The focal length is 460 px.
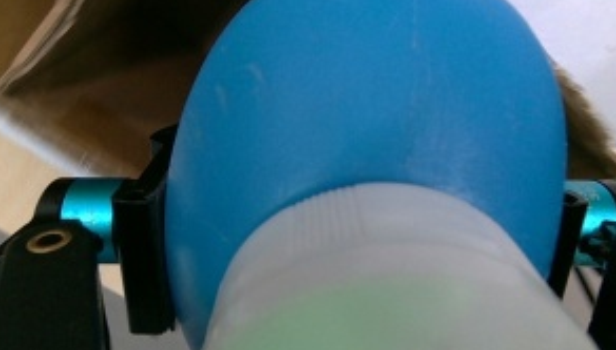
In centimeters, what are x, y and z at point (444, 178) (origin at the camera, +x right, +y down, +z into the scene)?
(2.3, 0.0, 7.9)

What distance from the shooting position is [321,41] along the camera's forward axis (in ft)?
0.263

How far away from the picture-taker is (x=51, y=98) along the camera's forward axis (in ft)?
0.418

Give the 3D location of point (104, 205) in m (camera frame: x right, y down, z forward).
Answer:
(-0.044, 0.007, 0.097)

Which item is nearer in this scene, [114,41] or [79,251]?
[79,251]

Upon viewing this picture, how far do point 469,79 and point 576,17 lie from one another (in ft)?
0.831

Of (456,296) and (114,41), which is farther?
(114,41)

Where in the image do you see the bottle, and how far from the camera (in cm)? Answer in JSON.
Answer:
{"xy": [368, 104], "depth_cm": 7.8}

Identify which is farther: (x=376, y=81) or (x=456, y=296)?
(x=376, y=81)

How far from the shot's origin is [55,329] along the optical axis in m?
0.065

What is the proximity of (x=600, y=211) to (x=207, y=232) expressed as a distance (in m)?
0.086

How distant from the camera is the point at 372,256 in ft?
0.202

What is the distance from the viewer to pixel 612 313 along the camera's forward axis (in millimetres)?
87

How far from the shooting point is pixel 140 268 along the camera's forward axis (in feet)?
0.315

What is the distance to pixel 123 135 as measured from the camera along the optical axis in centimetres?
13.8

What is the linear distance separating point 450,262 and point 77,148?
102 mm

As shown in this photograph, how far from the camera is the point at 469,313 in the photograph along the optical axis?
55 millimetres

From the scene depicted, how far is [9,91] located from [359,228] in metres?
0.103
